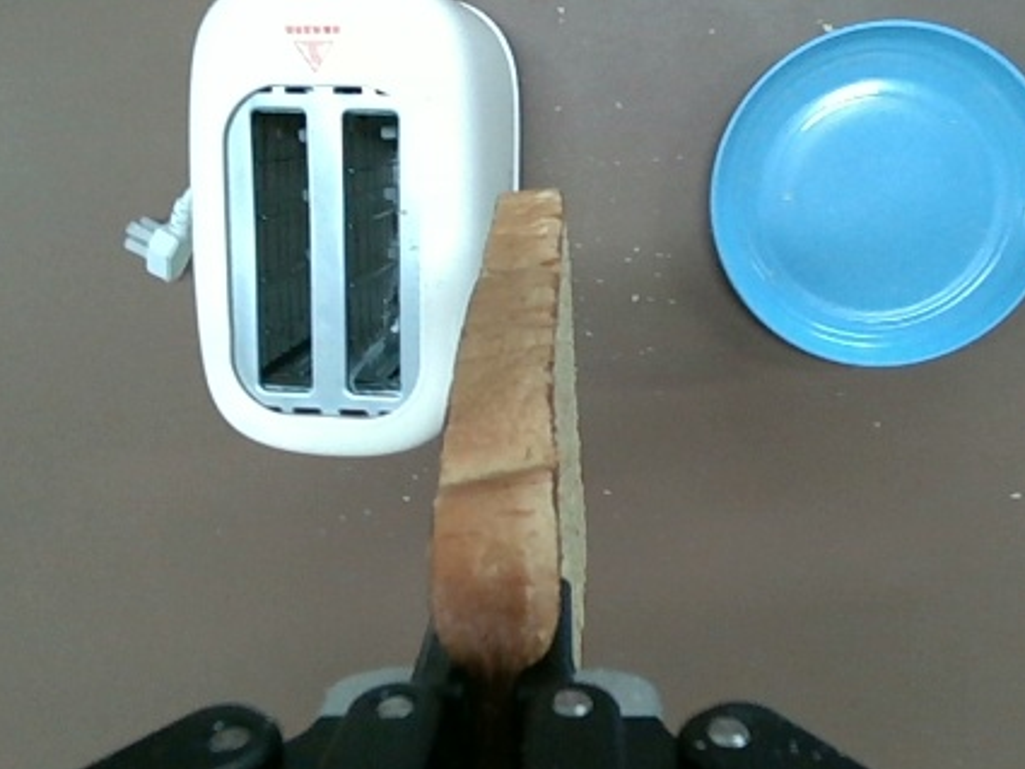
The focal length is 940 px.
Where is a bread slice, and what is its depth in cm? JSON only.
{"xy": [510, 531], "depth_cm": 13.3}
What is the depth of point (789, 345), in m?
0.574
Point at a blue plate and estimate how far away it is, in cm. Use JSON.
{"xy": [888, 169], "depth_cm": 54.4}
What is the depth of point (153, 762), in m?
0.105
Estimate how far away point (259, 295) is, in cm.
42.7
